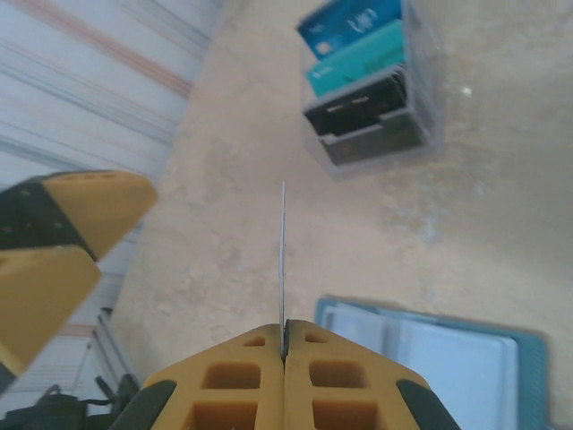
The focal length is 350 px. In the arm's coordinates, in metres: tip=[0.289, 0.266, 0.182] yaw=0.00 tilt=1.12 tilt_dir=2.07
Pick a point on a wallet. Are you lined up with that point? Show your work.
Wallet: at (448, 353)
Where the gripper would land, going straight down: (492, 363)
Error right in the picture ~ -0.024 m
Error up in the picture ~ 0.006 m
Picture right, in the arm's axes = (cos(yaw), sin(yaw)) = (cos(0.00), sin(0.00)) = (1.000, 0.000)
Picture up, in the arm's axes = (-sin(yaw), cos(yaw)) = (0.000, 1.000)
Move = error right * picture right + error up * picture up = -0.024 * (1.000, 0.000) + 0.006 * (0.000, 1.000) = (-0.024, 0.006) m
Target = tip + move = (0.289, 0.266) + (-0.024, 0.006) = (0.265, 0.272) m
Length of the move = sqrt((-0.024)**2 + 0.006**2) = 0.025 m
Lined up (within 0.02 m)? 0.025 >= 0.02, so no
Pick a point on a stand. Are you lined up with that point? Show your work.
Stand: at (372, 85)
Where the gripper would land, going straight down: (492, 363)
Error right in the picture ~ -0.022 m
Error up in the picture ~ 0.185 m
Picture right, in the arm's axes = (cos(yaw), sin(yaw)) = (cos(0.00), sin(0.00)) = (1.000, 0.000)
Picture up, in the arm's axes = (-sin(yaw), cos(yaw)) = (0.000, 1.000)
Move = error right * picture right + error up * picture up = -0.022 * (1.000, 0.000) + 0.185 * (0.000, 1.000) = (-0.022, 0.185) m
Target = tip + move = (0.289, 0.266) + (-0.022, 0.185) = (0.267, 0.451) m
Length of the move = sqrt((-0.022)**2 + 0.185**2) = 0.186 m
Lined up (within 0.02 m)? 0.186 >= 0.02, so no
